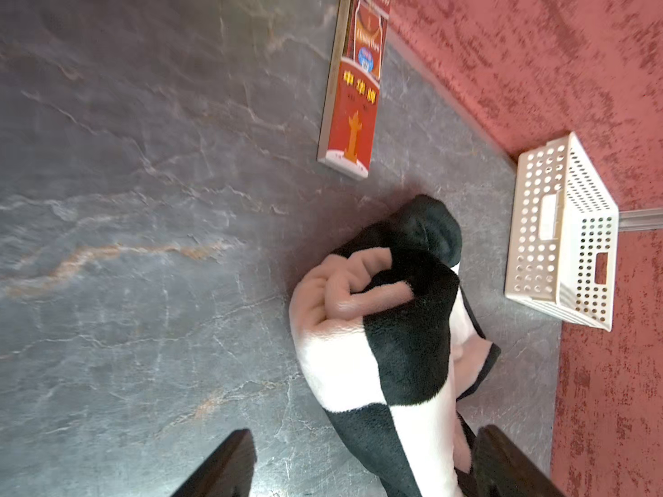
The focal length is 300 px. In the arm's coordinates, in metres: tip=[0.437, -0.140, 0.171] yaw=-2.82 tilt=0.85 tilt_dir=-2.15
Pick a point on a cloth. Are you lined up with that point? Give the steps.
Cloth: at (393, 349)
Where the gripper would land if lowered vertically: (215, 349)
Error right in the picture ≈ 0.070 m
Error up in the picture ≈ 0.007 m
Picture right, in the arm's axes = (cos(yaw), sin(yaw)) = (cos(-2.82), sin(-2.82)) = (-0.949, -0.316)
Picture up, in the arm's axes = (-sin(yaw), cos(yaw)) = (0.316, -0.949)
Move = error right * picture right + error up * picture up = 0.070 * (-0.949, -0.316) + 0.007 * (0.316, -0.949) = (-0.064, -0.029) m
Target = tip + move = (0.437, -0.140) + (-0.064, -0.029) = (0.373, -0.169) m
Length of the move = sqrt((-0.064)^2 + (-0.029)^2) = 0.070 m
Lined up (within 0.02 m)? 0.070 >= 0.02, so no
